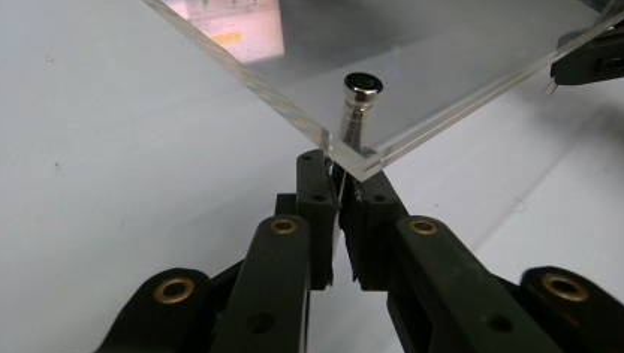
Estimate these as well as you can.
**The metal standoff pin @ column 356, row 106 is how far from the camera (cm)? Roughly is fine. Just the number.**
9

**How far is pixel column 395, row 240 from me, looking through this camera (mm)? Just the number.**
75

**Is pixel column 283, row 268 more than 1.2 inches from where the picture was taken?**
Yes.

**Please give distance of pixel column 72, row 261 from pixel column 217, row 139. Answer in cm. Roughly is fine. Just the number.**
7

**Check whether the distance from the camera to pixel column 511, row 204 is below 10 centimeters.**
No.

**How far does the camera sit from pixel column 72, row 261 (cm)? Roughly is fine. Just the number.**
11

